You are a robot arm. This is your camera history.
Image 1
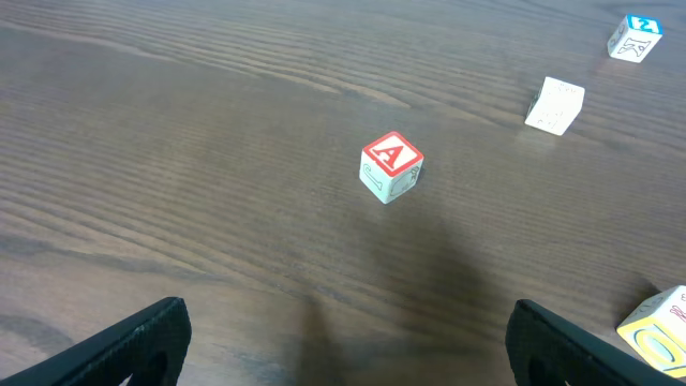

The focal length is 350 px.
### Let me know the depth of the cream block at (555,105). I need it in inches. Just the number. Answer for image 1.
10.3

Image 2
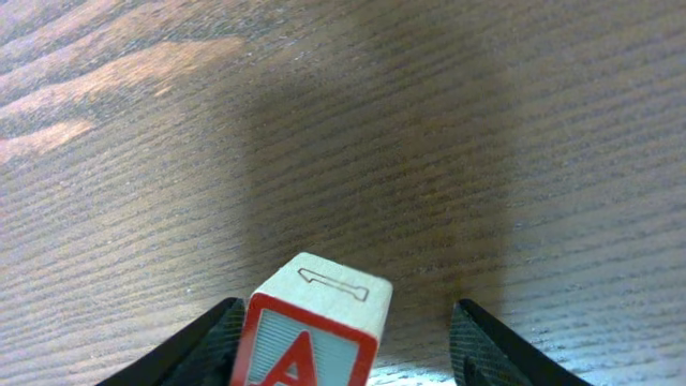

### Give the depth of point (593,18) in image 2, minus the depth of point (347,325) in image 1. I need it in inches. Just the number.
-4.4

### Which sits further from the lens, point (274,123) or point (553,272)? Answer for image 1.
point (274,123)

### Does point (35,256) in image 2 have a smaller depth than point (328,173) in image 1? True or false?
true

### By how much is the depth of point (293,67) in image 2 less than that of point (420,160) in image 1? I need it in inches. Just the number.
4.9

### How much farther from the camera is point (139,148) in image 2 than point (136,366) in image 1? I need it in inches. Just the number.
1.5

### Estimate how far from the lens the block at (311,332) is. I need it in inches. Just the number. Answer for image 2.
2.9

